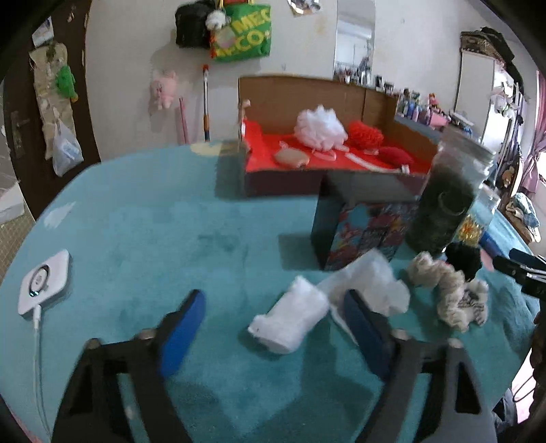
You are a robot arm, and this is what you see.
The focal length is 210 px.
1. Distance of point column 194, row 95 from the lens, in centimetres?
Its depth is about 102.8 centimetres.
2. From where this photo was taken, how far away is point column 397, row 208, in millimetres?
The camera is 122 millimetres from point column 397, row 208.
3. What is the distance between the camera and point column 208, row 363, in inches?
It's roughly 4.0 inches from the lens.
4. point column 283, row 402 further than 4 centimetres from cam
Yep.
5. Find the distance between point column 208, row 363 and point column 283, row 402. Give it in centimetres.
I'd say 4.9 centimetres.
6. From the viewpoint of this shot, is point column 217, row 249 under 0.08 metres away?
Nope.
